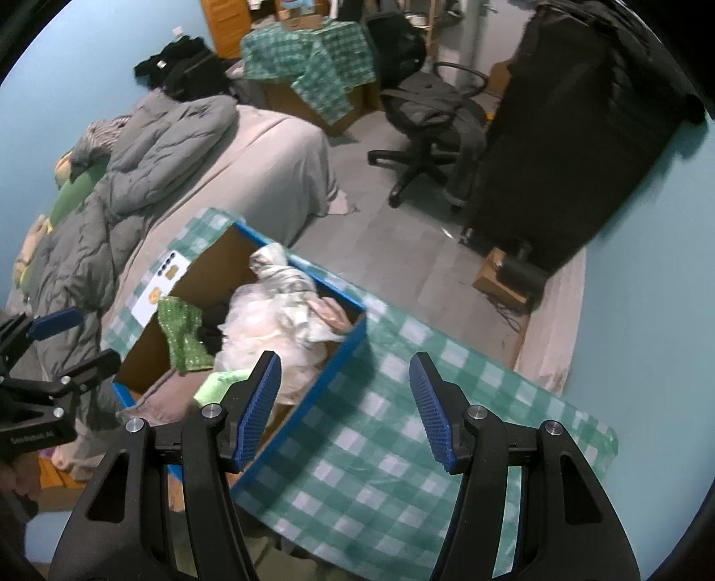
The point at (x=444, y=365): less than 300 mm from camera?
nope
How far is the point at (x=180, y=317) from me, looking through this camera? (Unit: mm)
316 mm
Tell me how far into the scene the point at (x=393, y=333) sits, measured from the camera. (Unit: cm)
38.4 cm
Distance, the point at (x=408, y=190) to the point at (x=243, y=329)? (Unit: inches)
51.5 in
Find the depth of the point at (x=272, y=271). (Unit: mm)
285 mm
